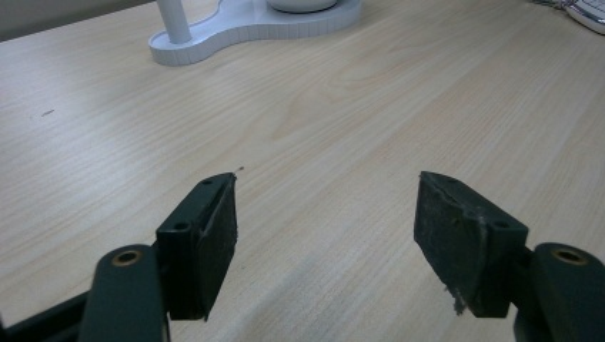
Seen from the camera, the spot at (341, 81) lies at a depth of 24 cm.
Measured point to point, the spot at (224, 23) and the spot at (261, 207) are 23 cm apart.
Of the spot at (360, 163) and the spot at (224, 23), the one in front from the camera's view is the spot at (360, 163).
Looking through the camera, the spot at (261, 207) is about 16 cm away.
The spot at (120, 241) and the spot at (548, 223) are 20 cm apart.
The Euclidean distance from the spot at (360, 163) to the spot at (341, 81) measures 9 cm.
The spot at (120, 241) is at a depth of 15 cm.
